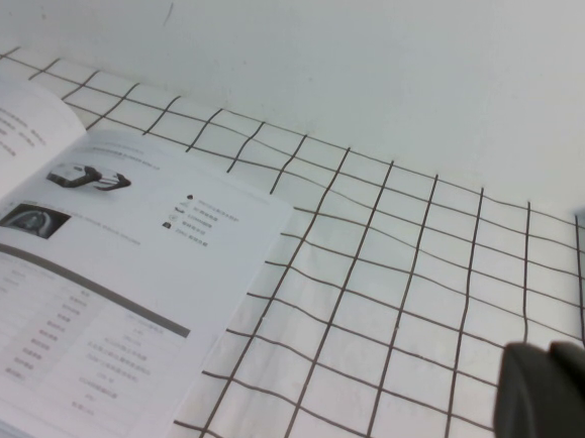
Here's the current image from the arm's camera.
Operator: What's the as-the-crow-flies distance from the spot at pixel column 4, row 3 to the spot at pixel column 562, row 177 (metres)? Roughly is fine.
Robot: 0.60 metres
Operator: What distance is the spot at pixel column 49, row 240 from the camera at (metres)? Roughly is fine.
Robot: 0.46 metres
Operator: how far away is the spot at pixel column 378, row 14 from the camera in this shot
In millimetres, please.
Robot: 549 millimetres
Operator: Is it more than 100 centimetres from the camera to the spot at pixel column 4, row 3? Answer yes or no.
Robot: No
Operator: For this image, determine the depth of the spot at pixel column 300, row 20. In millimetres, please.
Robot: 576 millimetres
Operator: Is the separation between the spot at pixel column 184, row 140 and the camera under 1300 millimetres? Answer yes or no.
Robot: Yes
